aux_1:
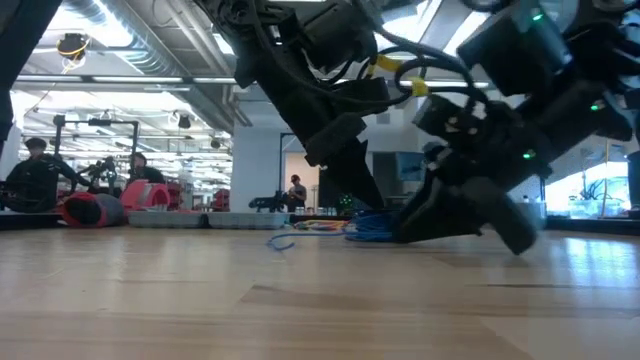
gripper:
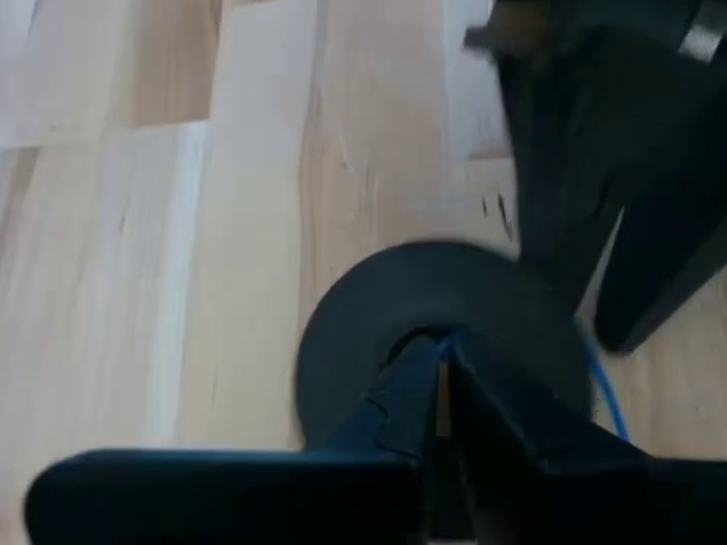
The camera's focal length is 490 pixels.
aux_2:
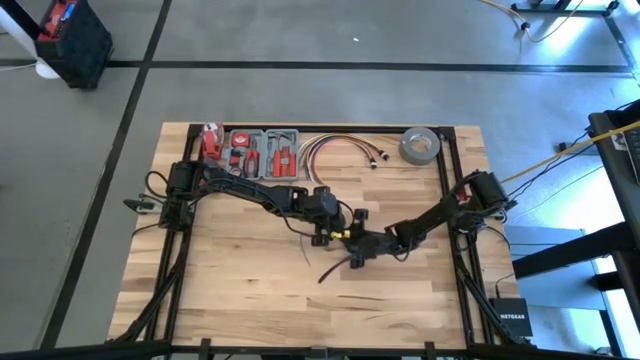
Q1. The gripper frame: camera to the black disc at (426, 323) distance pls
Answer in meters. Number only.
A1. 0.115

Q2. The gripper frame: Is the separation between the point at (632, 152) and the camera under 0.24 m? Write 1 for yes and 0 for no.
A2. 1

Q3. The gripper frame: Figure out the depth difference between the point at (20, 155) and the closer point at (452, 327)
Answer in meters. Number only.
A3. 0.083

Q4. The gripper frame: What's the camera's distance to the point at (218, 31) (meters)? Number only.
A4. 0.197

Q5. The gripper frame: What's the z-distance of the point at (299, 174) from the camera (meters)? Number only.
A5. 0.171

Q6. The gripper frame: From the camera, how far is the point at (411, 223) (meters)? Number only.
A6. 0.158

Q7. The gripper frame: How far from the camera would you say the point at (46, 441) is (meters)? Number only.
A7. 0.159

